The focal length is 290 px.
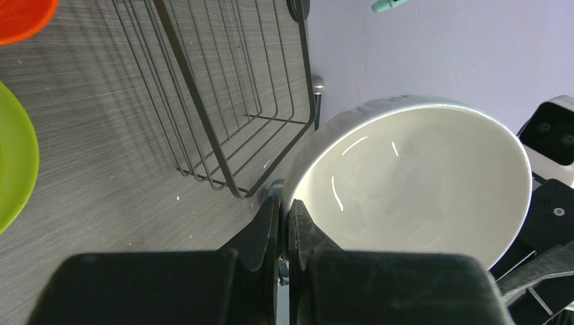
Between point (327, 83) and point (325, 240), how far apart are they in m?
0.776

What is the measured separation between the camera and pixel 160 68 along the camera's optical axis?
0.341 meters

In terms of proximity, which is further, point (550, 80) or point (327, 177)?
point (550, 80)

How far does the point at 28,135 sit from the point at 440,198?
0.291 metres

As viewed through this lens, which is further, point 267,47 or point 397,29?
point 397,29

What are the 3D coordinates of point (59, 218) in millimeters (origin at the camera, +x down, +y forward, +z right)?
(49, 255, -201)

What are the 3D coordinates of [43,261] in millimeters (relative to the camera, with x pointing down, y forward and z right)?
(83, 246, -207)

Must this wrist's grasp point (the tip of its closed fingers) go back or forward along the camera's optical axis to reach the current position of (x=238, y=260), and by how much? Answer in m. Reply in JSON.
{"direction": "back", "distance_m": 0.113}

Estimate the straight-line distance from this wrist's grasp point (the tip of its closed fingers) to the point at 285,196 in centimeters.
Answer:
2.6

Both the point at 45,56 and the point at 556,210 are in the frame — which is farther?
the point at 45,56

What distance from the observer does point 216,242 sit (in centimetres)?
45.7

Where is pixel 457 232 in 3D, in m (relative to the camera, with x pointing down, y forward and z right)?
(0.040, 0.169, 0.099)

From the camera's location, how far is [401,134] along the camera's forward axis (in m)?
0.157

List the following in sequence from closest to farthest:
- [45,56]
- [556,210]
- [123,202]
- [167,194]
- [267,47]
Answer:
1. [556,210]
2. [45,56]
3. [123,202]
4. [167,194]
5. [267,47]

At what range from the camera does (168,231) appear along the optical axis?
1.210 feet

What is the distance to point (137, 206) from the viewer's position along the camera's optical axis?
0.325 meters

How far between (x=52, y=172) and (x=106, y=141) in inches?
2.17

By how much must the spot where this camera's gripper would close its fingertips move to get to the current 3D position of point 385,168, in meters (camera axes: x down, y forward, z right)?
(-0.015, 0.022, 0.061)

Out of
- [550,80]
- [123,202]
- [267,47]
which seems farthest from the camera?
[550,80]

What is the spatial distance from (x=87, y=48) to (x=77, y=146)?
91mm

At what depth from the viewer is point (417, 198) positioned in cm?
17.5

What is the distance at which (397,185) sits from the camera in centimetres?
17.5

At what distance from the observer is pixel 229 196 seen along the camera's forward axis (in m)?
0.482

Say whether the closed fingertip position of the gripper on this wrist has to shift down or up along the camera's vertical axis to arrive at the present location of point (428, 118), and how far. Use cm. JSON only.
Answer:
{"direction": "up", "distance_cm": 4.0}

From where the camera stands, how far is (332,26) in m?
0.745

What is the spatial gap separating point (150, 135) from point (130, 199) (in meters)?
0.075

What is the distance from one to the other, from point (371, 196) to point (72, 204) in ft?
0.858
